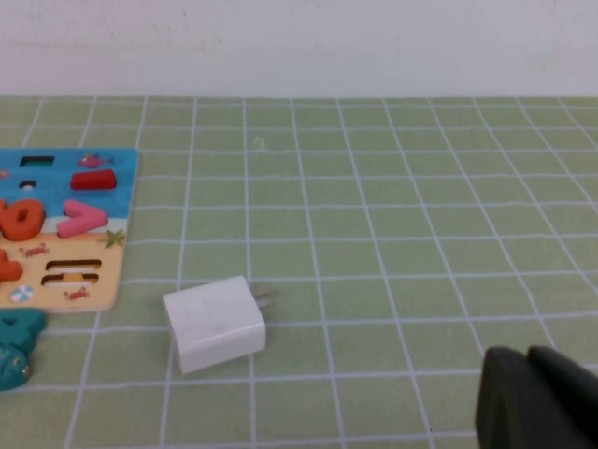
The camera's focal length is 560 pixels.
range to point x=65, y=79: 57.4 centimeters.
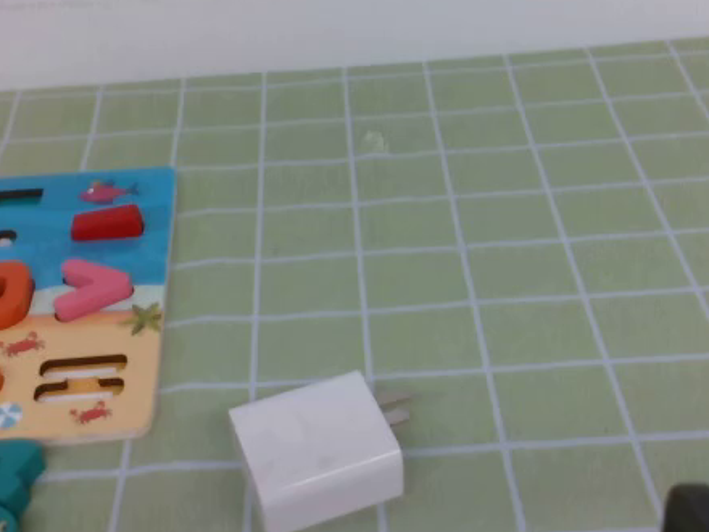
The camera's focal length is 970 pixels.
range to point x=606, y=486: 37.5 centimeters.
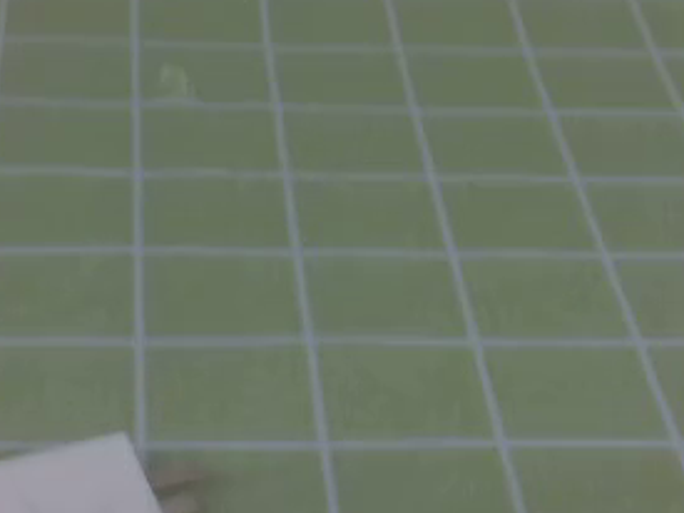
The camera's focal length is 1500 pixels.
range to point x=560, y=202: 52.0 centimeters.
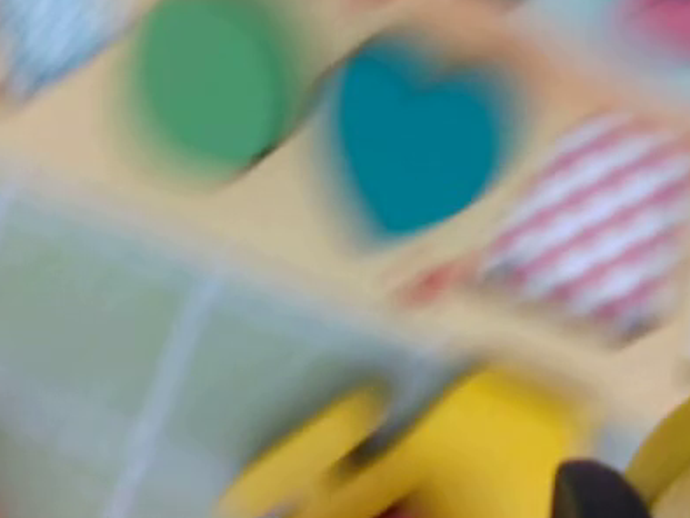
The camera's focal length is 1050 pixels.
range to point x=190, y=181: 23.1 centimeters.
